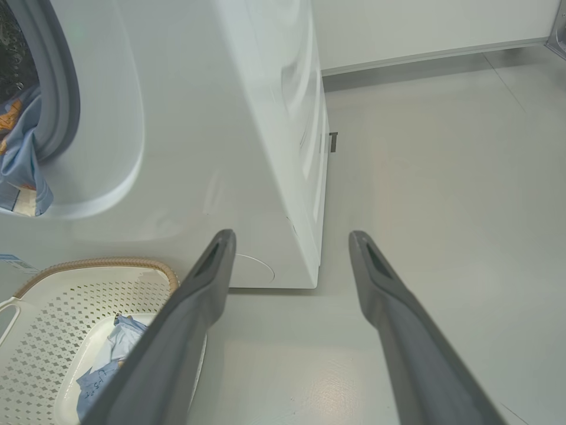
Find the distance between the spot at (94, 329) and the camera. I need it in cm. 48.7
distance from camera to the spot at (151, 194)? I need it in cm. 30.1
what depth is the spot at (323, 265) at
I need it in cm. 48.8
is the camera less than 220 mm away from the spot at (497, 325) No
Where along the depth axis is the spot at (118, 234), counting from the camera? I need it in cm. 36.9
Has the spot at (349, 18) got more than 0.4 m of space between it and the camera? Yes
